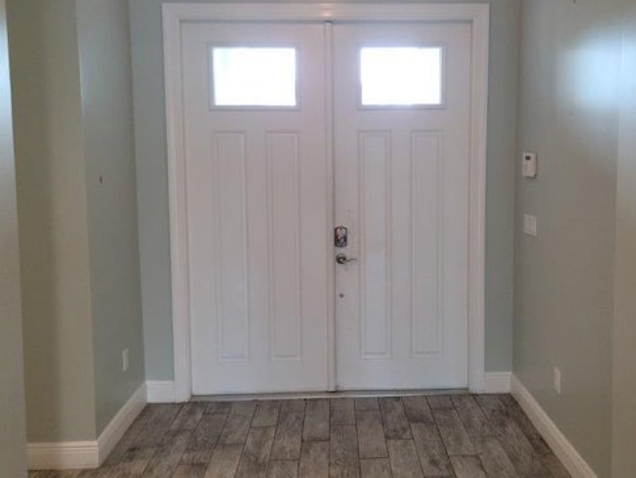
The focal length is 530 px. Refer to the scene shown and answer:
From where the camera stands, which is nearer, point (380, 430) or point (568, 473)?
point (568, 473)

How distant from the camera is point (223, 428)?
3056 mm

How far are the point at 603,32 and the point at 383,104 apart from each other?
4.41 feet

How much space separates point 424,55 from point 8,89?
90.4 inches

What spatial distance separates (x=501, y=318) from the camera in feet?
10.8

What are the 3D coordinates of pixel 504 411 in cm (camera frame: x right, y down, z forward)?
(109, 100, 312)

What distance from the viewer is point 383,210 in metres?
3.27

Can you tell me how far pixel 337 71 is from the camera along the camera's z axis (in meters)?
3.18

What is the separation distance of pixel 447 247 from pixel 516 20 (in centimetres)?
142

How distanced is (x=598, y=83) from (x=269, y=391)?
2.53m

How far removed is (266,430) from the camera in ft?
9.91

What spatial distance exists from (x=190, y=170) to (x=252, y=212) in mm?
446

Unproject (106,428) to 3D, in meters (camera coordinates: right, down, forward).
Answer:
(-1.07, 0.96, 2.83)

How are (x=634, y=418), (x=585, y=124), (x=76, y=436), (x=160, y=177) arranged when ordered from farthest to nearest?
(x=160, y=177), (x=76, y=436), (x=585, y=124), (x=634, y=418)

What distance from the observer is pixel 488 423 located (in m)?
2.99

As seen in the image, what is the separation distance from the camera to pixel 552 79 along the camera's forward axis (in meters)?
2.62

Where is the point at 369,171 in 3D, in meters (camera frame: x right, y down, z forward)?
(0.32, -0.42, 3.25)

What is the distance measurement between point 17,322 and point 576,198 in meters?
2.25

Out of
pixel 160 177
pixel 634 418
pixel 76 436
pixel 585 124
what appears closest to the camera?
pixel 634 418

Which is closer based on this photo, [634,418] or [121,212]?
[634,418]

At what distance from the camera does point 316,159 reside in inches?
127

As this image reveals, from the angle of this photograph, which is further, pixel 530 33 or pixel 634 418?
pixel 530 33

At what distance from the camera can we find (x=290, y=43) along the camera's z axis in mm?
3154
